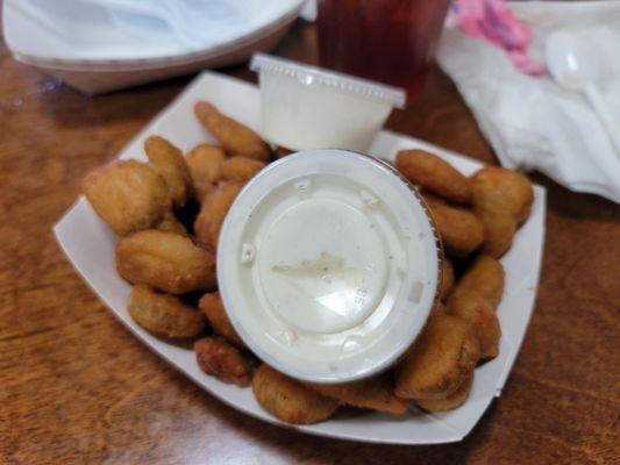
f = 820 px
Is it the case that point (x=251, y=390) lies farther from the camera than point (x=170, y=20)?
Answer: nope
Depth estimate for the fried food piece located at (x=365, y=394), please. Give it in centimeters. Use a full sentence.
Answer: The camera is separated from the fried food piece located at (x=365, y=394) by 26 cm.
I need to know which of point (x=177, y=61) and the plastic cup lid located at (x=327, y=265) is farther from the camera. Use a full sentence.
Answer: Of point (x=177, y=61) and the plastic cup lid located at (x=327, y=265), the one farther from the camera is point (x=177, y=61).
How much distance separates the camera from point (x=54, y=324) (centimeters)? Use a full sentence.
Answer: Looking through the camera, point (x=54, y=324) is about 30 cm away.
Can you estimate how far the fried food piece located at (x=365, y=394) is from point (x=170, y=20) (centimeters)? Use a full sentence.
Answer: The Euclidean distance from point (x=170, y=20) to the fried food piece located at (x=365, y=394) measures 21 cm.
